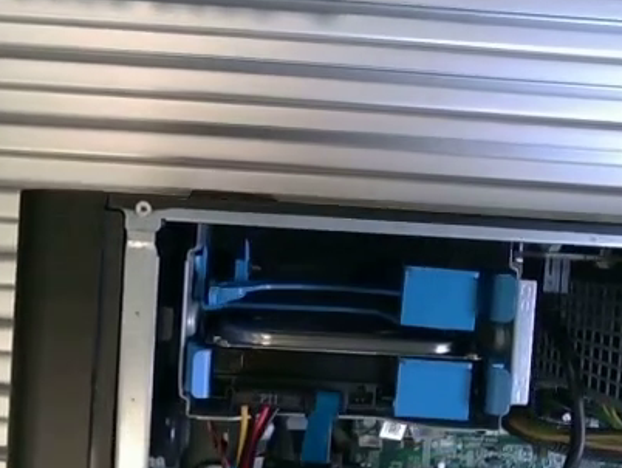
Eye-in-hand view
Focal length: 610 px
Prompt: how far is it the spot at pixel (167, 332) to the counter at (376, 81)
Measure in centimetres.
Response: roughly 23.8 cm

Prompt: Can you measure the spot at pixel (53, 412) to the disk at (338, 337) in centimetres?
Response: roughly 10.2 cm

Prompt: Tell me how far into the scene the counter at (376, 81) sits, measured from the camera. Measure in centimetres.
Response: roughly 38.3 cm

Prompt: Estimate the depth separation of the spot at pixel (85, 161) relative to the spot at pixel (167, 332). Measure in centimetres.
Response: roughly 15.8 cm

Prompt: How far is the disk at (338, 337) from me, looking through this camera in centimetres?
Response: roughly 22.3 cm

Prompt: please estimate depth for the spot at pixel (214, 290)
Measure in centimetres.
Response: roughly 22.3 cm

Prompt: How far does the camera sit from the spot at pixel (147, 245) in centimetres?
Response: roughly 19.4 cm

